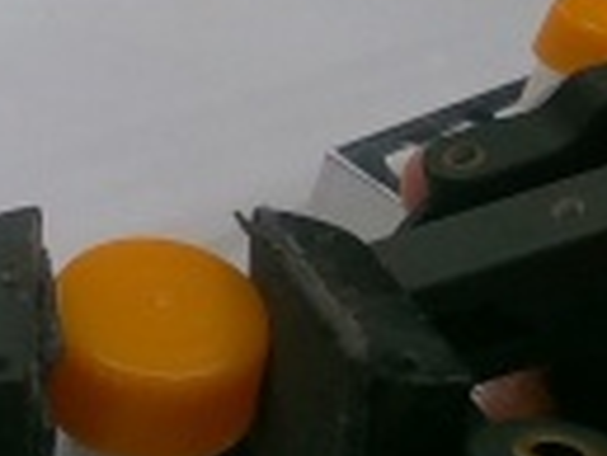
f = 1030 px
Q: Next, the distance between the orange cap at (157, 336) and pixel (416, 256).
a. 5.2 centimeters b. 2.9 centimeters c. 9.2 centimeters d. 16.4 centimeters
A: a
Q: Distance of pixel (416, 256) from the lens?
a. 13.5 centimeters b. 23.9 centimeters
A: a
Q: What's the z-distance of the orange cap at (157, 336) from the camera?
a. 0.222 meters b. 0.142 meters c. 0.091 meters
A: c
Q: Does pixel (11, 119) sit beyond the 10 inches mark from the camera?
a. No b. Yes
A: b
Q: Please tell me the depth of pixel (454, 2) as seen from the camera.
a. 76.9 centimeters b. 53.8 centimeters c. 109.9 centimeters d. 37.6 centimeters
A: b
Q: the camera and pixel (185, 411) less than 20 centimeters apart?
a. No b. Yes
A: b
